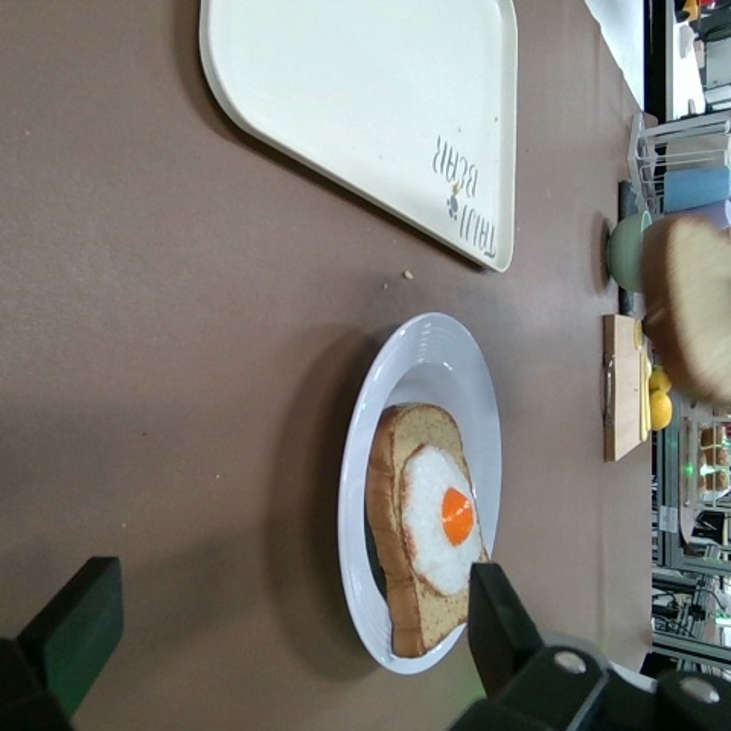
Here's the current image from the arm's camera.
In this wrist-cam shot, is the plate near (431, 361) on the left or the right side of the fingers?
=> Right.
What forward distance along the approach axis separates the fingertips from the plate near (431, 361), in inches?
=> ~8.7 in.
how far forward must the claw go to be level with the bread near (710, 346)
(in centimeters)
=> ~18.3 cm.
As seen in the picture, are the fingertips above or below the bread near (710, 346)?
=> Below.
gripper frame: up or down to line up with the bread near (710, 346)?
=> Up.
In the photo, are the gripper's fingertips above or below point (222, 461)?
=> Below.
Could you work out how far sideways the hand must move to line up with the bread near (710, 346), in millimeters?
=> 229 mm right.
